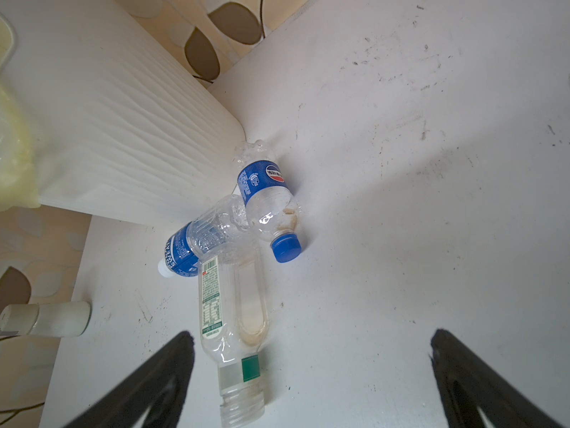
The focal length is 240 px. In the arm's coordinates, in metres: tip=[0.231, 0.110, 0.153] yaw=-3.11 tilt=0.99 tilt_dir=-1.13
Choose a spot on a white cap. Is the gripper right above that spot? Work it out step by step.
White cap: pixel (164, 269)
Where the gripper would land: (398, 334)
Offset right in the picture: about -0.312 m
Offset up in the picture: about 0.071 m
Picture right, in the arm's axes = (cos(yaw), sin(yaw)) = (cos(-3.11), sin(-3.11)) = (-1.000, -0.032)
Picture up, in the arm's axes = (-sin(yaw), cos(yaw)) = (0.032, -1.000)
Move = offset right * picture right + offset up * picture up = -0.312 * (-1.000, -0.032) + 0.071 * (0.032, -1.000) = (0.314, -0.061) m
Target = tip + move = (0.231, 0.110) + (0.314, -0.061) = (0.545, 0.049) m
Distance to move = sqrt(0.314^2 + (-0.061)^2) = 0.320 m
Lined up (within 0.02 m)? 0.320 >= 0.02, so no
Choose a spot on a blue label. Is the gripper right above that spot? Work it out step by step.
Blue label: pixel (261, 176)
Where the gripper would land: (398, 334)
Offset right in the picture: about -0.123 m
Offset up in the picture: about 0.156 m
Picture right, in the arm's axes = (cos(yaw), sin(yaw)) = (cos(-3.11), sin(-3.11)) = (-1.000, -0.032)
Picture up, in the arm's axes = (-sin(yaw), cos(yaw)) = (0.032, -1.000)
Move = offset right * picture right + offset up * picture up = -0.123 * (-1.000, -0.032) + 0.156 * (0.032, -1.000) = (0.128, -0.152) m
Target = tip + move = (0.231, 0.110) + (0.128, -0.152) = (0.359, -0.042) m
Distance to move = sqrt(0.128^2 + (-0.152)^2) = 0.199 m
Lined up (within 0.02 m)? 0.199 >= 0.02, so no
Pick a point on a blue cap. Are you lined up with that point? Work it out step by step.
Blue cap: pixel (285, 245)
Where the gripper would land: (398, 334)
Offset right in the picture: about -0.100 m
Offset up in the picture: about 0.078 m
Picture right, in the arm's axes = (cos(yaw), sin(yaw)) = (cos(-3.11), sin(-3.11)) = (-1.000, -0.032)
Picture up, in the arm's axes = (-sin(yaw), cos(yaw)) = (0.032, -1.000)
Move = offset right * picture right + offset up * picture up = -0.100 * (-1.000, -0.032) + 0.078 * (0.032, -1.000) = (0.102, -0.075) m
Target = tip + move = (0.231, 0.110) + (0.102, -0.075) = (0.333, 0.035) m
Distance to move = sqrt(0.102^2 + (-0.075)^2) = 0.127 m
Lined up (within 0.02 m)? 0.127 >= 0.02, so no
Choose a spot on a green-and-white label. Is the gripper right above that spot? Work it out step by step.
Green-and-white label: pixel (211, 326)
Where the gripper would land: (398, 334)
Offset right in the picture: about -0.174 m
Offset up in the picture: about 0.003 m
Picture right, in the arm's axes = (cos(yaw), sin(yaw)) = (cos(-3.11), sin(-3.11)) = (-1.000, -0.032)
Picture up, in the arm's axes = (-sin(yaw), cos(yaw)) = (0.032, -1.000)
Move = offset right * picture right + offset up * picture up = -0.174 * (-1.000, -0.032) + 0.003 * (0.032, -1.000) = (0.174, 0.003) m
Target = tip + move = (0.231, 0.110) + (0.174, 0.003) = (0.405, 0.113) m
Distance to move = sqrt(0.174^2 + 0.003^2) = 0.174 m
Lined up (within 0.02 m)? 0.174 >= 0.02, so no
